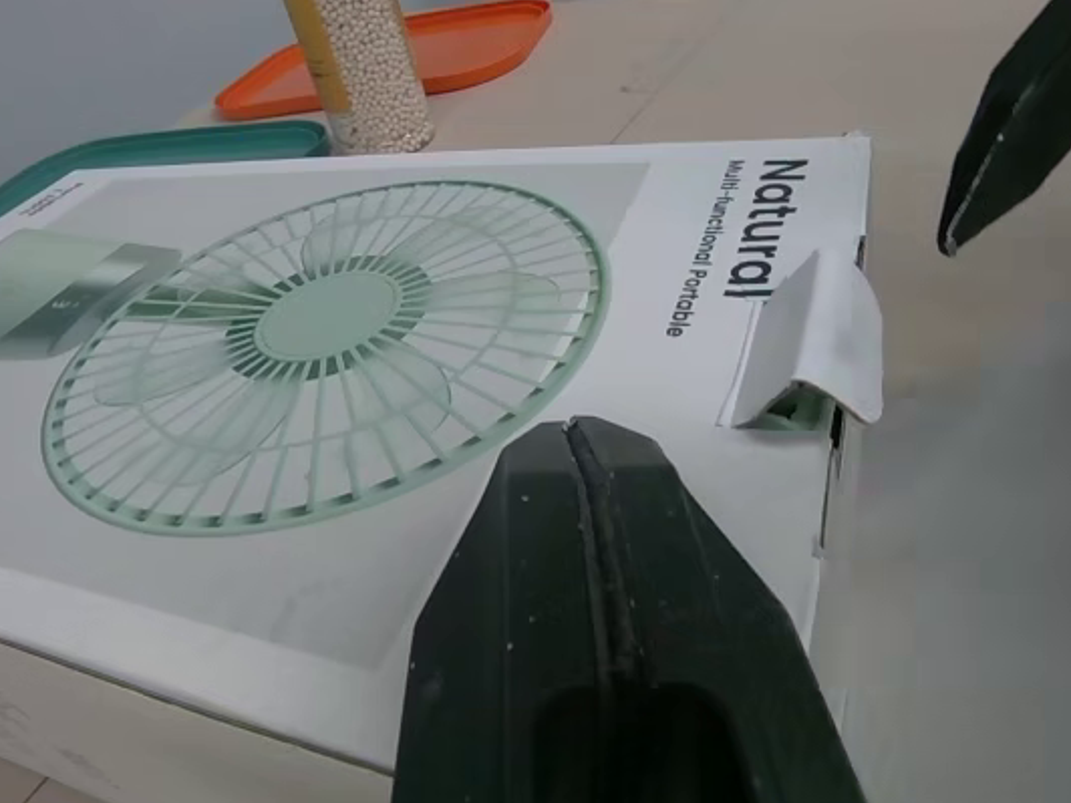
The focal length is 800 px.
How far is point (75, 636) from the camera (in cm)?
10.8
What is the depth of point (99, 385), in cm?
15.8
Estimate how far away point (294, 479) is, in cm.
12.5
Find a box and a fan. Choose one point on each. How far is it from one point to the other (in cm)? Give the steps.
Box: pixel (204, 403), depth ≈ 14.6 cm
Fan: pixel (335, 357), depth ≈ 14.9 cm
Offset across the image ≈ 2.5 cm
Depth offset = 14.9 - 14.6 = 0.3 cm
Total distance = √(offset across the image² + depth offset²) = √(2.5² + 0.3²) = 2.5 cm
